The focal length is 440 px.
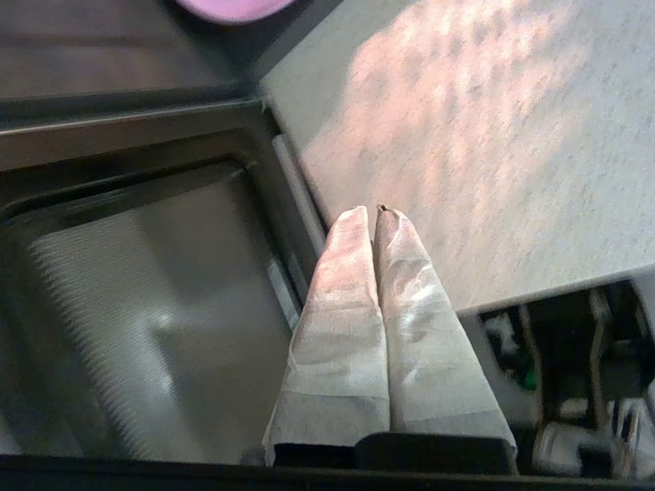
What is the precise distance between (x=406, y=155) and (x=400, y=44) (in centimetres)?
7.6

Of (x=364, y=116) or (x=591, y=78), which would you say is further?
(x=364, y=116)

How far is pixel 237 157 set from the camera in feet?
1.198

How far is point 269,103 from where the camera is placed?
1.226 ft

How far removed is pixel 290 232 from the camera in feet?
1.284

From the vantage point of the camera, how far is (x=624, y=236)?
0.877ft

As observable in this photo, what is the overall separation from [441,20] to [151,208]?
23.5cm

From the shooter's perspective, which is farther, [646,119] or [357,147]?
[357,147]

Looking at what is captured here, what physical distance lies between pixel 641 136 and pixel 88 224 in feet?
1.112

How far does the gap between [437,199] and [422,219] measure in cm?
2.0

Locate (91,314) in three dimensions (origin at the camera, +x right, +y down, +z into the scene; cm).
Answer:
(-15.0, 4.4, 27.7)

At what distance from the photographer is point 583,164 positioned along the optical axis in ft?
0.874

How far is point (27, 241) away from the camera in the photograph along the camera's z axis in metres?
0.256

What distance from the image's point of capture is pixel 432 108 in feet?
0.999

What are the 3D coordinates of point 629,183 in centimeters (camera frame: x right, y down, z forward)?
(17.9, -3.7, 25.7)

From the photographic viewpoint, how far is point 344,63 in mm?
327
